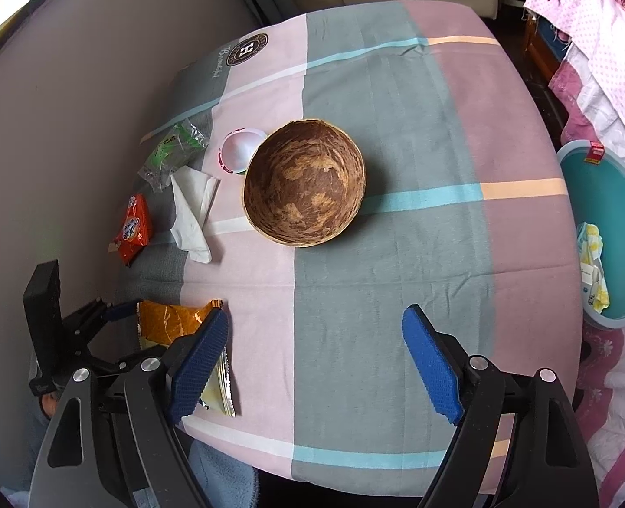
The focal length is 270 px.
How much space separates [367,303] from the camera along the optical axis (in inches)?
7.67

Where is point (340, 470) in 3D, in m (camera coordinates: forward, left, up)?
(0.168, -0.023, -0.181)

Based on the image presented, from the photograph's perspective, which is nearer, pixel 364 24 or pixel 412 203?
pixel 412 203

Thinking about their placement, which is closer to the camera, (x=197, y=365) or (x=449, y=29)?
(x=197, y=365)

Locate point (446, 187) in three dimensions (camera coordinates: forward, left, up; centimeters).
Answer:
(18.9, -10.7, 5.2)

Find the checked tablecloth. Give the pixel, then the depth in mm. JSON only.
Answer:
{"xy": [390, 265], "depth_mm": 194}

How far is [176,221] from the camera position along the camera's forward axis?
278 mm

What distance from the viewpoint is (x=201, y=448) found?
216 millimetres

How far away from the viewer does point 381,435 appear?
0.17m

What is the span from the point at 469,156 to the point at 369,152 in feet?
0.29

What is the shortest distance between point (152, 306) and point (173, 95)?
1.281 ft

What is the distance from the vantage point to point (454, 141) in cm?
19.2

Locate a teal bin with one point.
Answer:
(611,230)

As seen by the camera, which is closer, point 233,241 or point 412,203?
point 412,203

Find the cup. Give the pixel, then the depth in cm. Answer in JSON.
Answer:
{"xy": [240, 150], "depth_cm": 26.9}

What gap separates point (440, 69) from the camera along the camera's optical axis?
0.21 metres

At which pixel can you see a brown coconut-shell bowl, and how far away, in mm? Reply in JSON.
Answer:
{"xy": [305, 182], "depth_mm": 231}

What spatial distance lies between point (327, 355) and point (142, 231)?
24.7 cm

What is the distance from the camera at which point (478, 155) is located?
182mm

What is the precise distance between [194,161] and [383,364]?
31.2cm

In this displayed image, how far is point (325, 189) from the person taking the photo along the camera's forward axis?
22.7 cm
